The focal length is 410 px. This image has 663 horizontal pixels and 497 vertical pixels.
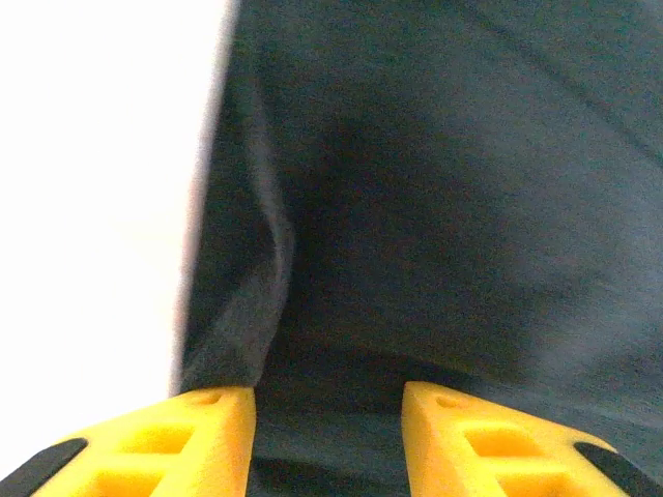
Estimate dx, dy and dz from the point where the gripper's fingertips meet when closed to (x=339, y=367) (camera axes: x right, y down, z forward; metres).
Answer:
(0.003, -0.006, 0.006)

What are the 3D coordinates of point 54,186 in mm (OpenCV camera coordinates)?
(-62, -15, 93)

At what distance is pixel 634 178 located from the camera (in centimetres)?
9.7

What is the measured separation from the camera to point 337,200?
9.6cm

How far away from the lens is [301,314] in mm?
97

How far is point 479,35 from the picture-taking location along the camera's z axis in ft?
0.30

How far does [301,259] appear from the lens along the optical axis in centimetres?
9.8

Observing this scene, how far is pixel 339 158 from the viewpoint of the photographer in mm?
94

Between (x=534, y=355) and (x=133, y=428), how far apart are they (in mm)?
89

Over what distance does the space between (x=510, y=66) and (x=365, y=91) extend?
1.37 inches

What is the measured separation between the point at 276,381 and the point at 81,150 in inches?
2.80

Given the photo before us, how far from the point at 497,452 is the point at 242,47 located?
0.10m

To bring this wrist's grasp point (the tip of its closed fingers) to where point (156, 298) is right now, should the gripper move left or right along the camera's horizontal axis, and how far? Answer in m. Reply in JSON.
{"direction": "left", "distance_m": 0.042}

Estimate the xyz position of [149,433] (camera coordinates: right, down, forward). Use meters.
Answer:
(-0.031, 0.032, 0.071)

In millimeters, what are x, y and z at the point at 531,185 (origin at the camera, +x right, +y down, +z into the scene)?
(49, -16, 95)

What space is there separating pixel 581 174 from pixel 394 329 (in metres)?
0.06

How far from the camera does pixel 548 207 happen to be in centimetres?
9.6

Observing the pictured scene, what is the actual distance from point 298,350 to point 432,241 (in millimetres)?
41

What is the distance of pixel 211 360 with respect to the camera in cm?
9.1

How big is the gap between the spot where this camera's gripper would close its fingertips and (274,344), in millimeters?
18

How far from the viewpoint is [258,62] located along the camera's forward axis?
0.09m
